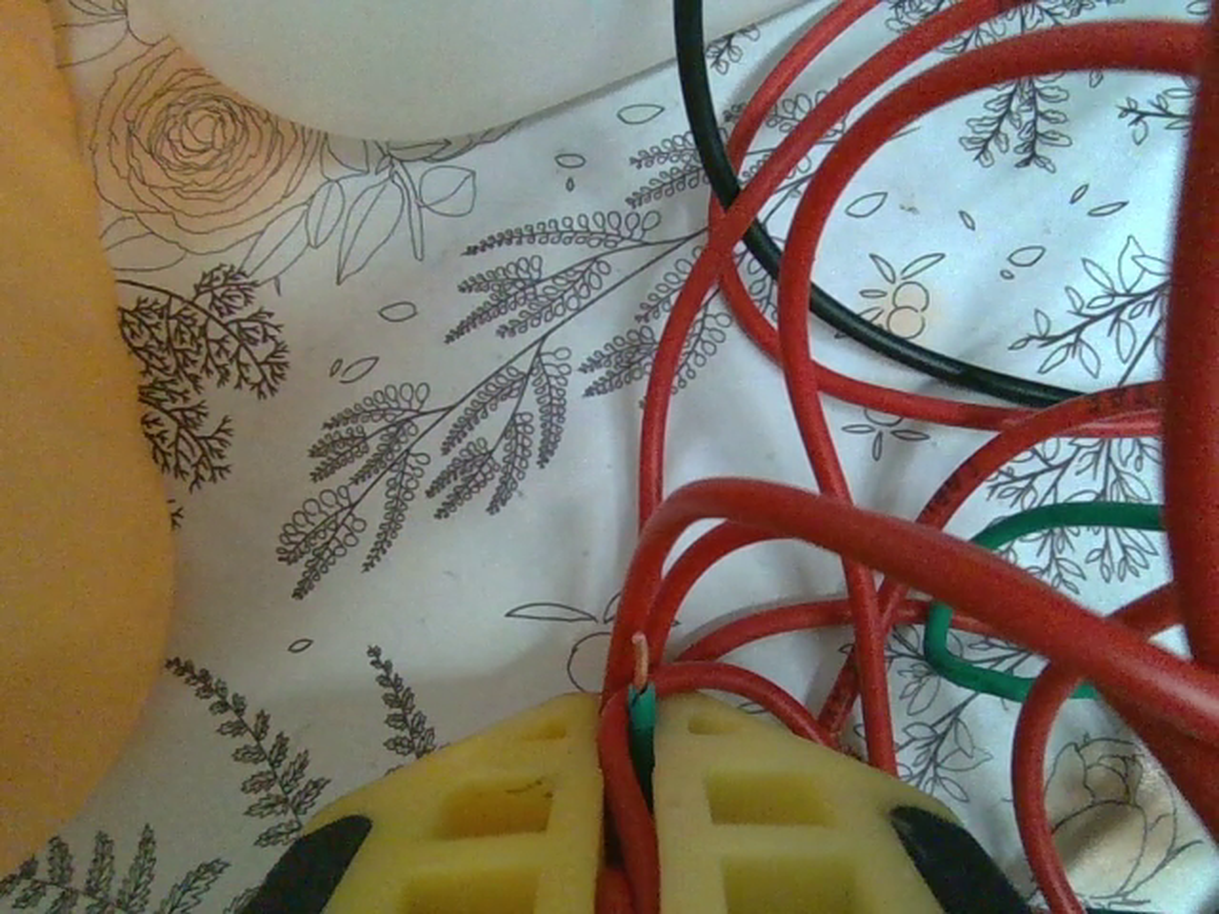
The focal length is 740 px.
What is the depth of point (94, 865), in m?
0.10
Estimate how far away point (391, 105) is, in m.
0.10
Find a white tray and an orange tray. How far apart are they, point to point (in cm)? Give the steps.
White tray: at (381, 56), depth ≈ 9.2 cm
Orange tray: at (56, 476), depth ≈ 7.7 cm
Offset across the image ≈ 6.0 cm
Depth offset = 9.2 − 7.7 = 1.5 cm
Total distance = √(offset across the image² + depth offset²) = √(6.0² + 1.5²) = 6.2 cm
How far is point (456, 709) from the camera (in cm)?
9.8
